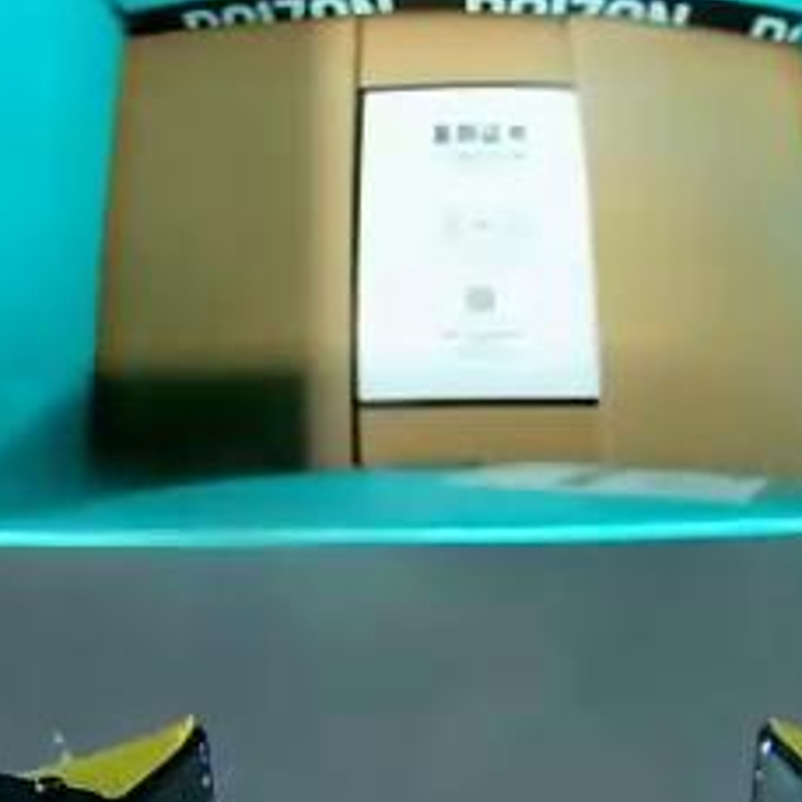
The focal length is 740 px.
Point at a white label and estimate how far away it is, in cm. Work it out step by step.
Pixel: (474, 253)
Opposite edges: (358, 245), (590, 245)
Size in pixels = 590 - 358 = 232 px
Physical size ≈ 11.2 cm
Depth = focal length × physical size / size in pixels = 740 × 11.2 / 232 = 35.7 cm
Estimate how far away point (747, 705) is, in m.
0.352
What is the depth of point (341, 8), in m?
0.326
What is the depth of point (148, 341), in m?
0.340
